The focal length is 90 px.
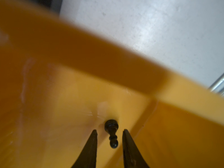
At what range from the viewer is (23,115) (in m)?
0.089

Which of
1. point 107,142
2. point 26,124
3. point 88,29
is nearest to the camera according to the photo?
point 88,29

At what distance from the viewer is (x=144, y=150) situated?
111 millimetres

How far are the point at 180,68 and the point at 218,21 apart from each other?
42mm

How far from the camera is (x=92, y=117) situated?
0.332 ft

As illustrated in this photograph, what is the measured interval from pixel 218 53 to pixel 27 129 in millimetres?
202

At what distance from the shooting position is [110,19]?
6.7 cm

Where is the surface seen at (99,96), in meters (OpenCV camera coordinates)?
(-0.012, 0.012, 0.091)

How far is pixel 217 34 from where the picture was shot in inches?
3.26

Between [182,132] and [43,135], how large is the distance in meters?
0.137

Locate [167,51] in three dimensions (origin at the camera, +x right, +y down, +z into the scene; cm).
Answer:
(4.9, -2.7, 8.3)

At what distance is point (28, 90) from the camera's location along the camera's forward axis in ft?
0.258

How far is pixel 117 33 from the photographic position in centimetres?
7.2

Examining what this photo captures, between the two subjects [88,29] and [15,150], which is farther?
[15,150]

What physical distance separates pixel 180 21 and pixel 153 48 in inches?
1.00

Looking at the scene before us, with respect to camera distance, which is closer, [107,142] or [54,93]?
[54,93]

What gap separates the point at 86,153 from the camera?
6.8cm
